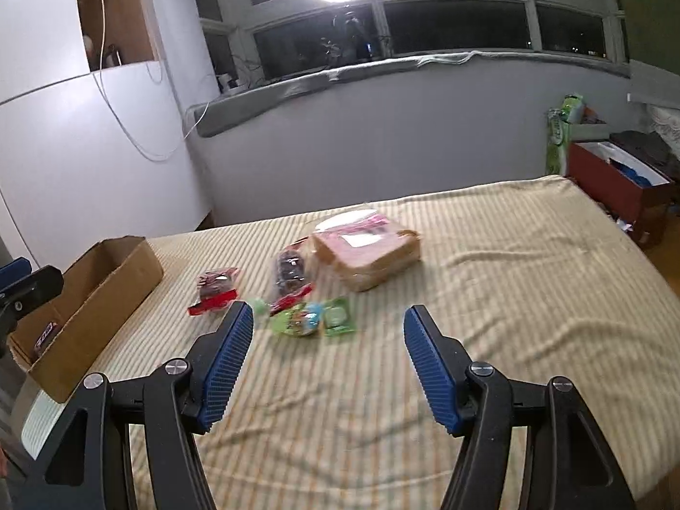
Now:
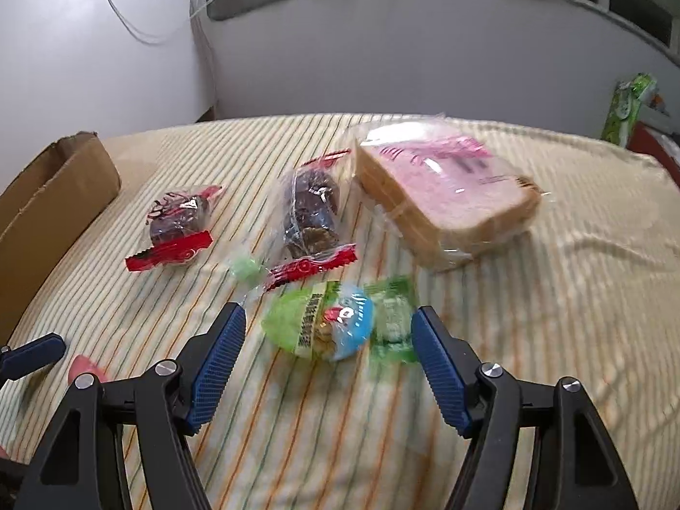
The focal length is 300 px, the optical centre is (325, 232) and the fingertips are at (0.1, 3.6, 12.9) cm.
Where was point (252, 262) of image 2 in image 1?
[261, 302]
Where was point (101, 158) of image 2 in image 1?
[148, 253]
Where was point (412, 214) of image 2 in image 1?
[340, 264]
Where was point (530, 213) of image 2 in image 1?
[413, 249]
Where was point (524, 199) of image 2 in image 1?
[405, 242]
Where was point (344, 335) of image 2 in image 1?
[308, 324]
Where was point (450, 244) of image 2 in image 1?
[359, 275]
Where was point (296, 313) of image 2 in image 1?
[284, 318]
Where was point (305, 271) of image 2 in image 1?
[289, 302]
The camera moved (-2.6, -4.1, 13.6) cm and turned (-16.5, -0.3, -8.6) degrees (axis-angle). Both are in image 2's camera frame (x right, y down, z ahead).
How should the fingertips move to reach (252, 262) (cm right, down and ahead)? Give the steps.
In image 1: (261, 302)
Lens distortion: small
With the camera's turn undone = (261, 302) rotated by (16.5, 0.3, 8.6) degrees = (261, 205)
Shift in y = 205 - 262 = -57 px
Pixels from centre = 205 - 232 = -27 px
Depth = (focal length * move down - pixels from centre * move ahead) / shift = (300 * (-4.1) - (-27) * 13.6) / (-57) = (-1230 - (-367.2)) / (-57) = -862.8 / (-57) = 15.1 cm
Right of the camera ~ -3.8 cm
Down from the camera ~ 1.6 cm
From the fingertips = (right, down, depth) - fingertips = (-3.8, 1.6, 15.1) - (0.1, 3.6, 12.9) = (-3.9, -2.0, 2.2) cm
Would closing now pinch that exact spot? no
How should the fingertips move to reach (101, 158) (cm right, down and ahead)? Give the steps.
In image 1: (148, 253)
Lens distortion: too large to triangulate
Depth by eye ~ 21.1 cm
Right of the camera ~ -20.5 cm
Down from the camera ~ -6.8 cm
From the fingertips = (right, down, depth) - fingertips = (-20.5, -6.8, 21.1) - (0.1, 3.6, 12.9) = (-20.6, -10.4, 8.2) cm
Would closing now pinch that exact spot? no
